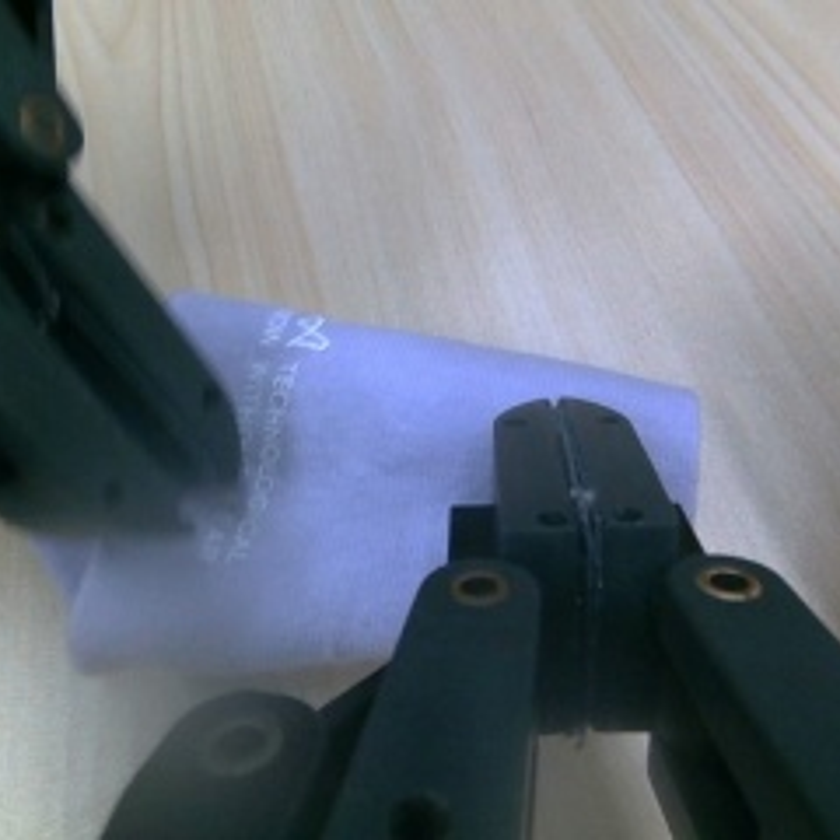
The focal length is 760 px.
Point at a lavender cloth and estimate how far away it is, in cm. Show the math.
Location: (274, 589)
Opposite edges: (363, 658), (374, 330)
Apparent size = √((374 - 363)² + (658 - 330)²) = 328 px
Actual size ≈ 4.2 cm
Distance from the camera = focal length · actual size / apparent size = 760 · 4.2 / 328 = 9.7 cm
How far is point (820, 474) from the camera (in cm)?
12.9
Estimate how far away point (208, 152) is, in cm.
18.2
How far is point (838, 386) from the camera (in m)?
0.137
